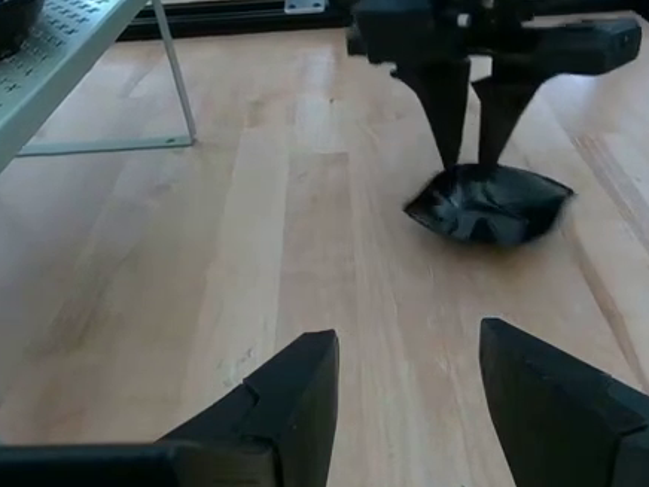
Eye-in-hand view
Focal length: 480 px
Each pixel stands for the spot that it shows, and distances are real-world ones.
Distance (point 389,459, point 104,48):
25.4 cm
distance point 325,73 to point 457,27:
27.5 cm
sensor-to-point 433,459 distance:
21.3 cm
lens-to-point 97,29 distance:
25.9 cm
